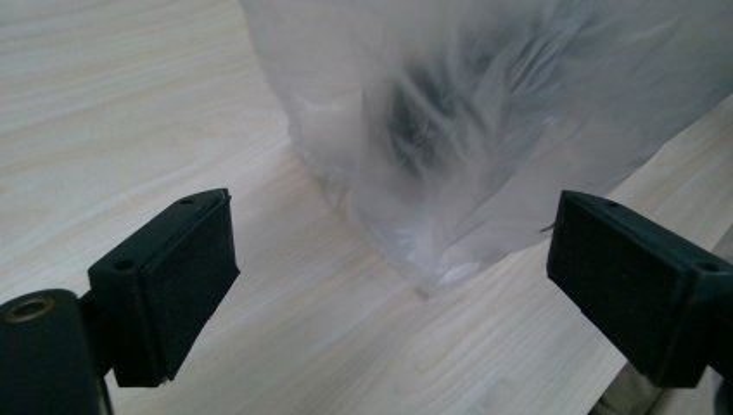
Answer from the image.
Roughly how far is point (116, 213) from point (289, 128) in the actual scene? -> 10cm
Distance of point (289, 128) from the lens? -> 22cm
what is distance of point (204, 120) to the camera -> 22cm
Say how far point (199, 80) is from point (204, 120). -> 3cm
Tell me the distance from the viewpoint to point (116, 213). -> 19cm
Depth to point (669, 144), please. -> 30cm
